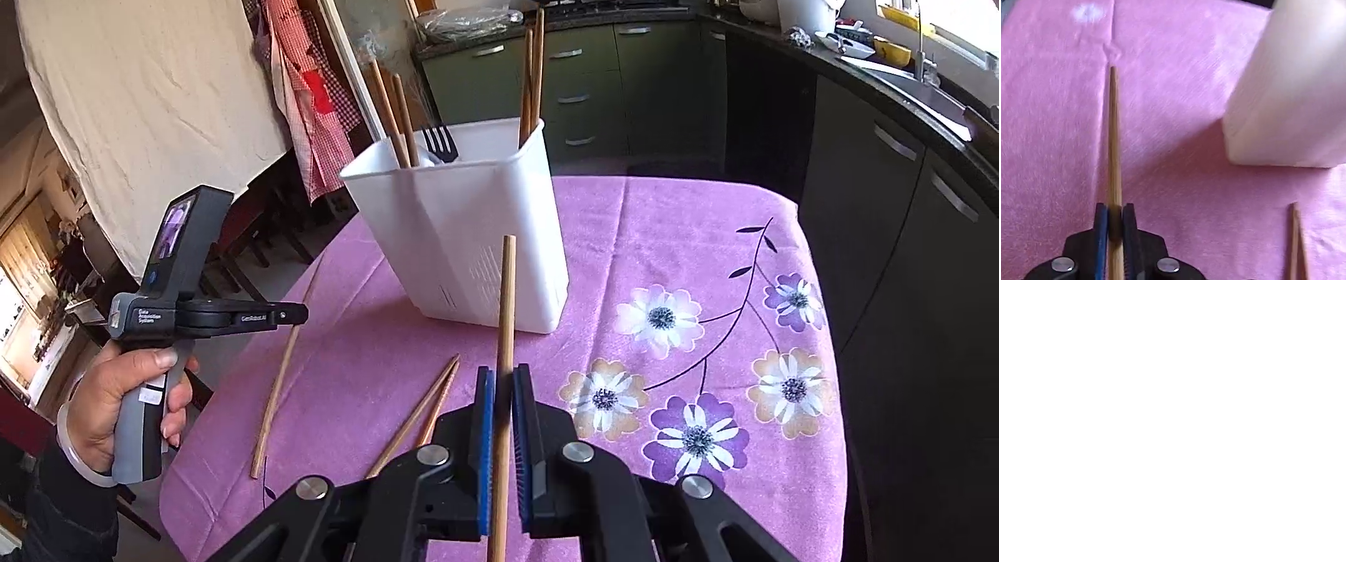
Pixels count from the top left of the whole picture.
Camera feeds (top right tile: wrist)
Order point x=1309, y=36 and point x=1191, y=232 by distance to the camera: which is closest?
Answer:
Point x=1309, y=36.
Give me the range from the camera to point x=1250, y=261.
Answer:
188 mm.
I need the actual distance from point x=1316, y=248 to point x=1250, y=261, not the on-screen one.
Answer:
71 mm.
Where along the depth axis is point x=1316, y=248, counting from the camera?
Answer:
205 mm.
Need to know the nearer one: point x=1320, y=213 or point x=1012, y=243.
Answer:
Point x=1012, y=243.
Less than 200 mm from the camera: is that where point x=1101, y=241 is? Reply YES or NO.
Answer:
YES.
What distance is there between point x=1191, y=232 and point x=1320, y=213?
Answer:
130 mm.
